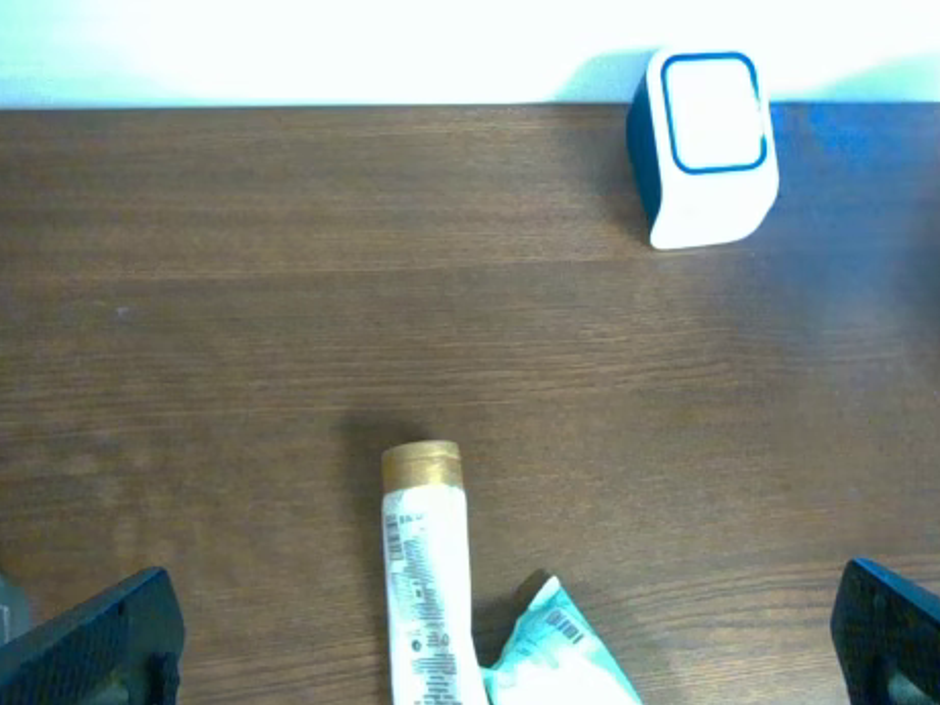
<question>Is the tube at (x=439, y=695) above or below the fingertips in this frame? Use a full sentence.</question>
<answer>The tube at (x=439, y=695) appears below the fingertips in the frame.</answer>
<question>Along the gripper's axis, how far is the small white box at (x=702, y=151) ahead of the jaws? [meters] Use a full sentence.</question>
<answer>The gripper's remaining advance to be level with the small white box at (x=702, y=151) is 0.406 m.</answer>
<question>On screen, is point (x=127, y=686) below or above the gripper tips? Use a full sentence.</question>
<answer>Point (x=127, y=686) appears below the gripper tips in the picture.</answer>
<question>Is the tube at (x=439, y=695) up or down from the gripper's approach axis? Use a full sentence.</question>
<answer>In gripper coordinates, the vertical direction toward the tube at (x=439, y=695) is down.</answer>
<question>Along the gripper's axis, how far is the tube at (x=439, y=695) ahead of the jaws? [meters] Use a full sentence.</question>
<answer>The gripper's remaining advance to be level with the tube at (x=439, y=695) is 0.165 m.</answer>
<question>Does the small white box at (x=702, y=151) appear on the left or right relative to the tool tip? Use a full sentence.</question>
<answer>With respect to the fingers, the small white box at (x=702, y=151) is located on the right.</answer>
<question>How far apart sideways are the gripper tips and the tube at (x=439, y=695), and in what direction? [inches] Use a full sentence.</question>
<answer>With respect to the gripper tips, the lateral displacement of the tube at (x=439, y=695) is 1.5 in left.</answer>
